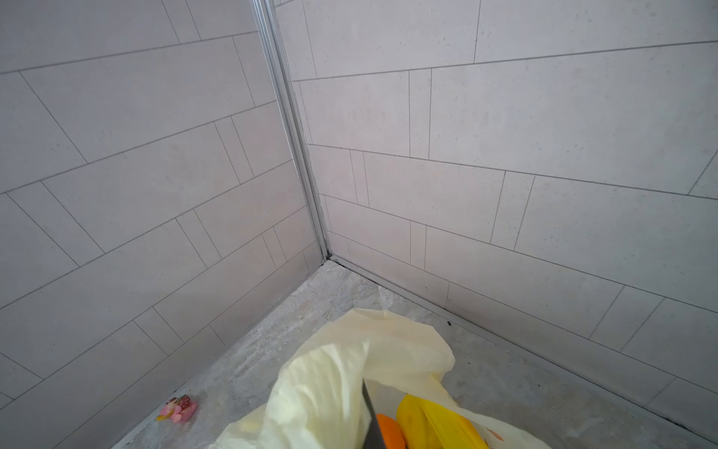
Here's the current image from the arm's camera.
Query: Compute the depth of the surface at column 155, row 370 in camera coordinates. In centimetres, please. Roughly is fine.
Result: 56 centimetres
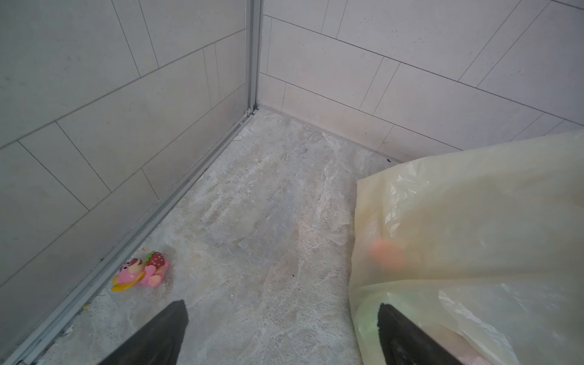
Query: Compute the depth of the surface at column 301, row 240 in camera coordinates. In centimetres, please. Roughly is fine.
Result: 37 centimetres
